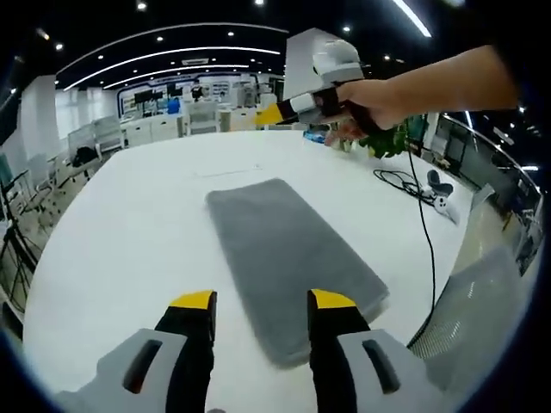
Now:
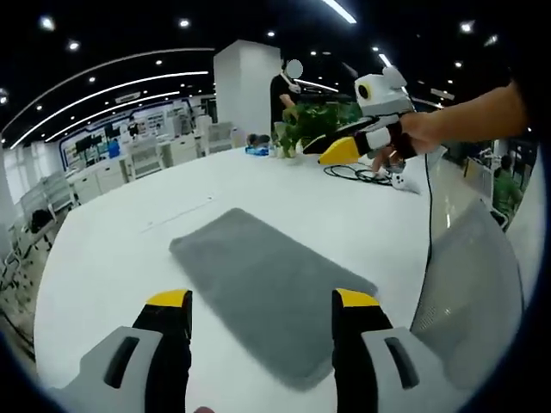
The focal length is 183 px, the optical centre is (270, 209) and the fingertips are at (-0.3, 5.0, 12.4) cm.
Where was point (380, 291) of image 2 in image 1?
[391, 295]
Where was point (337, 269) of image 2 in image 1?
[357, 259]
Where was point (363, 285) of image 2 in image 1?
[376, 283]
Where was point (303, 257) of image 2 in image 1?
[328, 238]
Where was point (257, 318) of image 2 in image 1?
[267, 280]
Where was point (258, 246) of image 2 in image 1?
[289, 216]
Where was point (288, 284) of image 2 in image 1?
[307, 257]
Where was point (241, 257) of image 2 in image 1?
[271, 221]
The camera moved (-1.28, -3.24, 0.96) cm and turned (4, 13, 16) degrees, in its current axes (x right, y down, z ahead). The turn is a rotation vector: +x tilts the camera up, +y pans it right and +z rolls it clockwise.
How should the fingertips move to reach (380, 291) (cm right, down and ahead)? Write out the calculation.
Match in image 1: (391, 295)
Lens distortion: too large to triangulate
Estimated depth: about 24.5 cm
Right of the camera: about 18.5 cm
Down from the camera: about 13.7 cm
From the fingertips = (right, down, depth) - fingertips = (18.5, 13.7, 24.5) - (-0.3, 5.0, 12.4) = (18.8, 8.7, 12.1) cm
Between the fingers? no
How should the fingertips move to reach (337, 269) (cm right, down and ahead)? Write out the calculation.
Match in image 1: (357, 259)
Lens distortion: too large to triangulate
Estimated depth: about 30.1 cm
Right of the camera: about 11.9 cm
Down from the camera: about 10.7 cm
From the fingertips = (right, down, depth) - fingertips = (11.9, 10.7, 30.1) - (-0.3, 5.0, 12.4) = (12.2, 5.7, 17.7) cm
Between the fingers? no
